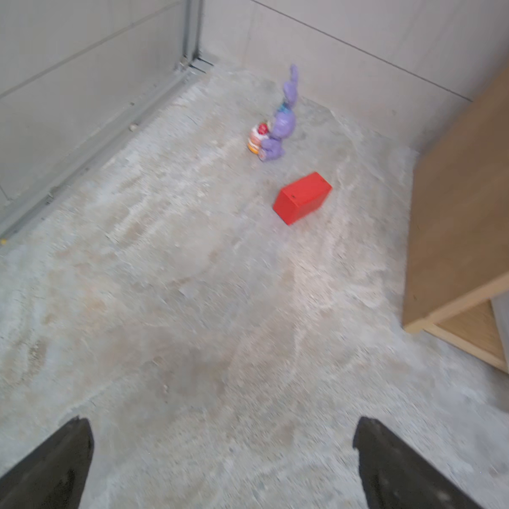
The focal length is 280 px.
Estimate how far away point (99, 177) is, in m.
0.29
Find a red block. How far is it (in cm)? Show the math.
Location: (302, 195)
Edges: (276, 212), (326, 182)
Apparent size = √((326 - 276)² + (212 - 182)²) = 58 px
Real size ≈ 6.3 cm
Distance = focal length · real size / apparent size = 280 · 6.3 / 58 = 30.4 cm
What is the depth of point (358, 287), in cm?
28.3
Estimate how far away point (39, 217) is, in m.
0.25
